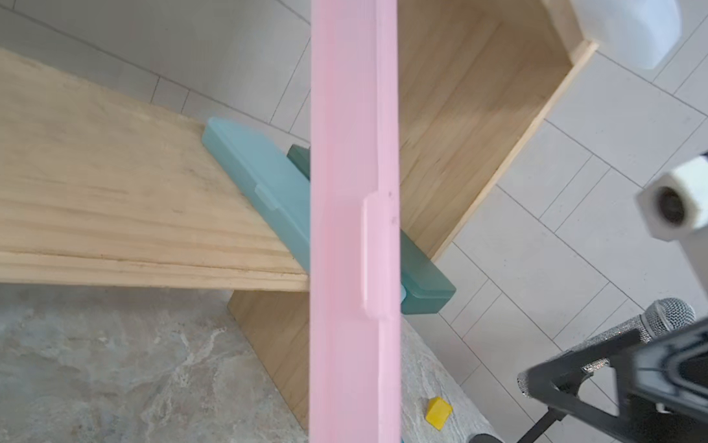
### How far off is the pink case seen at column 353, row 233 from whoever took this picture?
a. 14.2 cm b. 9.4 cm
b

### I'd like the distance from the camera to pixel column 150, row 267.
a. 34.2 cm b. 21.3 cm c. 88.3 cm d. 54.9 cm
b

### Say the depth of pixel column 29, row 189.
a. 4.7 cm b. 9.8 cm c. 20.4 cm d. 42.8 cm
c

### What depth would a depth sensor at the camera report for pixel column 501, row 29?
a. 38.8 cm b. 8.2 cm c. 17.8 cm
a

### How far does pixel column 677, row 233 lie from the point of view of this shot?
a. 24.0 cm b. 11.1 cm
a

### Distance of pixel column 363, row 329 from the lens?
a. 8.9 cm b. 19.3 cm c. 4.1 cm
a

